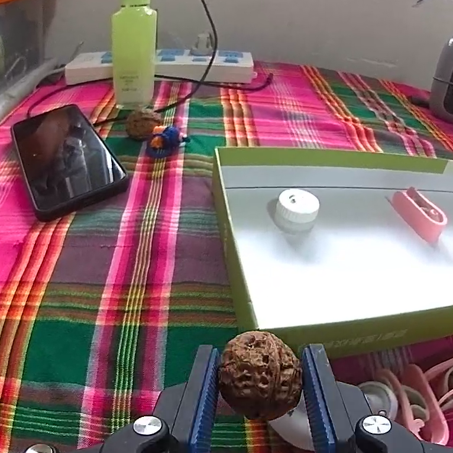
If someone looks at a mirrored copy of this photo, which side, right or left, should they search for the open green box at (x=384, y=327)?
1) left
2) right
1) left
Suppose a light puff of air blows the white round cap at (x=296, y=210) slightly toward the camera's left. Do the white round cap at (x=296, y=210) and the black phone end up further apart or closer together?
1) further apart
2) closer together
2) closer together
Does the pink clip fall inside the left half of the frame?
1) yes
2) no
2) no
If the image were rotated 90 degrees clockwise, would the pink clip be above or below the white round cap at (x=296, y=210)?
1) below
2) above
1) below
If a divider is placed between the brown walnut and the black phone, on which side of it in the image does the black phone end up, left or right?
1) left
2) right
1) left
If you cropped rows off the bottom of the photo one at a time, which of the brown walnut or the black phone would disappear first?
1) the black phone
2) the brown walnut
2) the brown walnut
